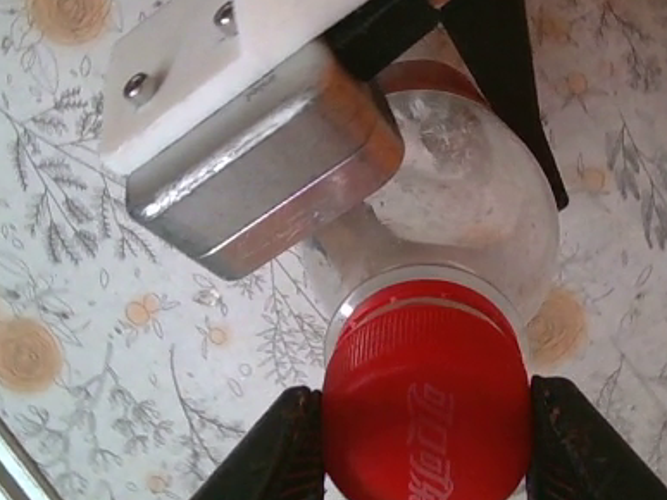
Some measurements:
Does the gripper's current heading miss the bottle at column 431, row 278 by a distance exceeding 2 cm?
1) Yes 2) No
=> 2)
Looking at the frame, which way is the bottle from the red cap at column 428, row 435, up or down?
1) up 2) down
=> 1)
